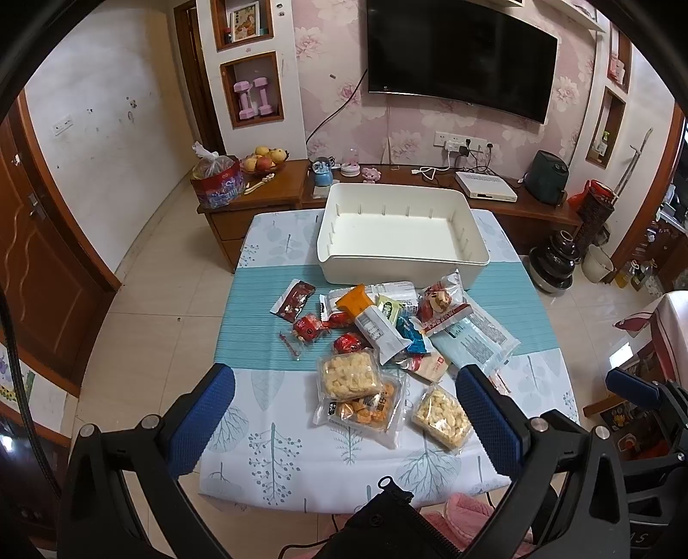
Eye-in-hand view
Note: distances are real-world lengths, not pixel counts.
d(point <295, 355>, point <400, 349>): 17 cm
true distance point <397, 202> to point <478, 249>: 23 cm
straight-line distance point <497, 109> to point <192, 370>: 211 cm
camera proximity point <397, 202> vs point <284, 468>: point <284, 468>
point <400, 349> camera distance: 36 cm
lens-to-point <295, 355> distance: 43 cm
